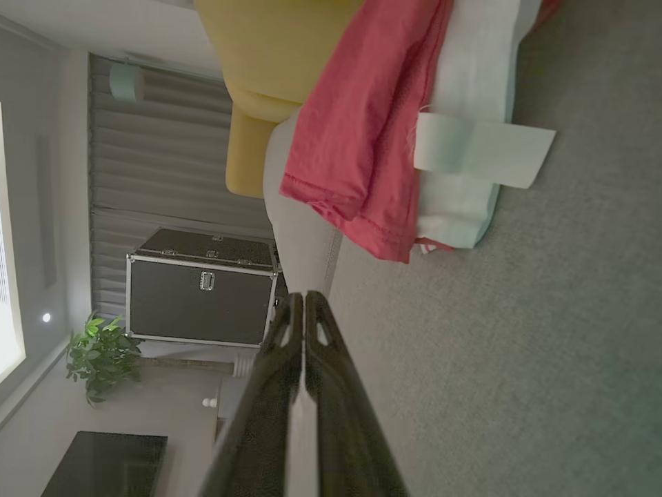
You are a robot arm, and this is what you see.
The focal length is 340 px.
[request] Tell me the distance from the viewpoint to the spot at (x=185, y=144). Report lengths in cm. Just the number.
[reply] 335.8
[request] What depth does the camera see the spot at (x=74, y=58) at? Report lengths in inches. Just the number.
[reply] 115.0
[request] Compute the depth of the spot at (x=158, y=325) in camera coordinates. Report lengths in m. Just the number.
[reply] 2.636
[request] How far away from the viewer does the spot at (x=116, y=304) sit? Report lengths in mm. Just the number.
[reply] 3628
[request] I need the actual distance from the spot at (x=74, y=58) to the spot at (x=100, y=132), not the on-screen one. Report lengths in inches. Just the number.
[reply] 25.3
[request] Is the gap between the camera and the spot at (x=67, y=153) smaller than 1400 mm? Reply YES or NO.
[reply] NO.
